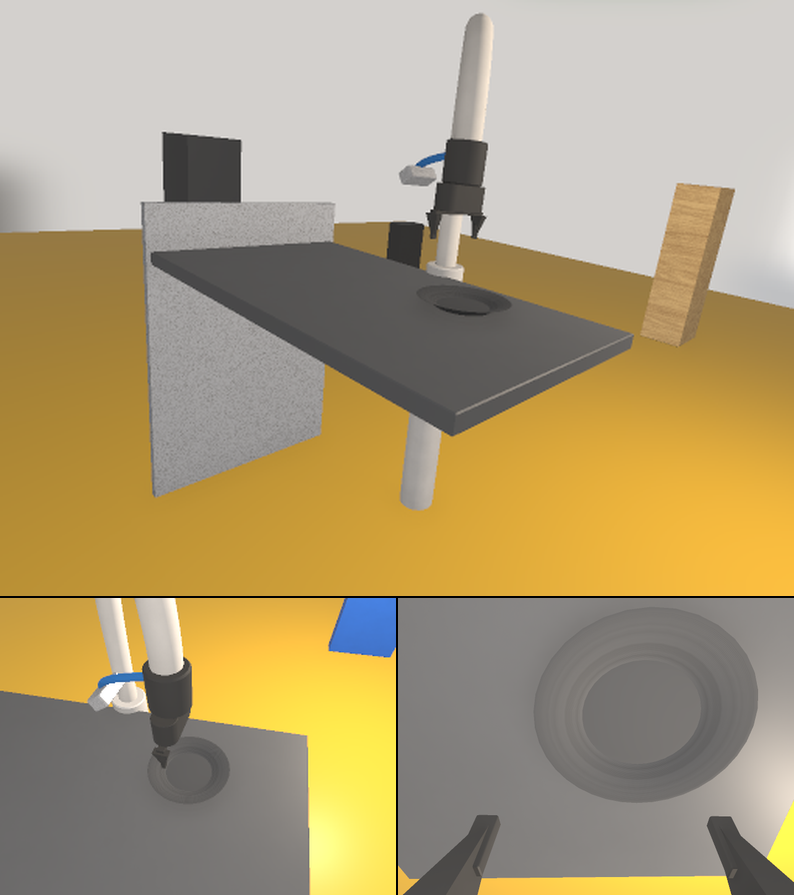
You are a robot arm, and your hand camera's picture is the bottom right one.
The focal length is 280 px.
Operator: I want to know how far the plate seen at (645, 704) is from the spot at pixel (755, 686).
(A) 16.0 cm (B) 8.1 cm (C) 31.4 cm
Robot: B
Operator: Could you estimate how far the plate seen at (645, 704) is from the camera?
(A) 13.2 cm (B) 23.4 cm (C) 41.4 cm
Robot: B
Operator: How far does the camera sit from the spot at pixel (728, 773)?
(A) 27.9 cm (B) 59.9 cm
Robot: A
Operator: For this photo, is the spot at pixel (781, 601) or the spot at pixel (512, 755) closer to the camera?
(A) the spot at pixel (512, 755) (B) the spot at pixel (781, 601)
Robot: B
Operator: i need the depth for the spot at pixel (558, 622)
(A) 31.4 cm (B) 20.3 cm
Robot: B
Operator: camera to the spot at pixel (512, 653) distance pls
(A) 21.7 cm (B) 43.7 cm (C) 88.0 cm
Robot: A
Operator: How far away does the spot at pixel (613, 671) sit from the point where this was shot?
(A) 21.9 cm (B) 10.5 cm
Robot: A
